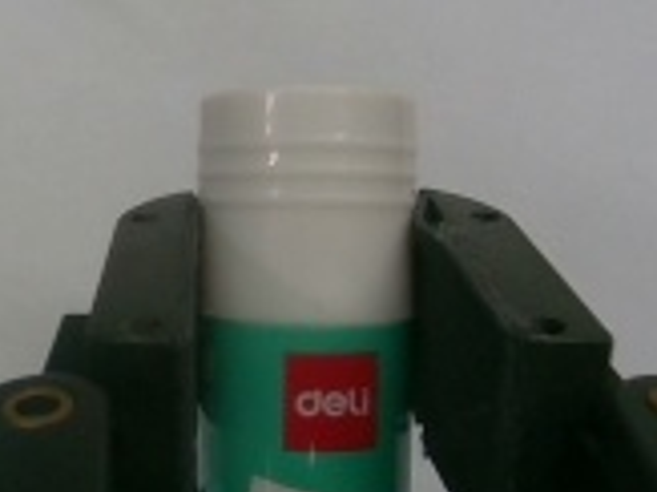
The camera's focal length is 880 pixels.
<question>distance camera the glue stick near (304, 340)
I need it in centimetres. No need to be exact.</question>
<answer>Looks like 9 cm.</answer>
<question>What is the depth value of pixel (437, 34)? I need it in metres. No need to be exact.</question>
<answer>Approximately 0.23 m.</answer>
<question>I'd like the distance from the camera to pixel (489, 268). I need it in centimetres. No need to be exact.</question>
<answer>Estimated at 8 cm.</answer>
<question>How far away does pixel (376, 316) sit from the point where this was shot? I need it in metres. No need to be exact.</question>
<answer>0.09 m.</answer>
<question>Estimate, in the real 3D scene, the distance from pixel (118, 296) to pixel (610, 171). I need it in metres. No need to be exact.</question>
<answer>I get 0.17 m.</answer>
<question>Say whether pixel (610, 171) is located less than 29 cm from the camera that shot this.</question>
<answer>yes</answer>
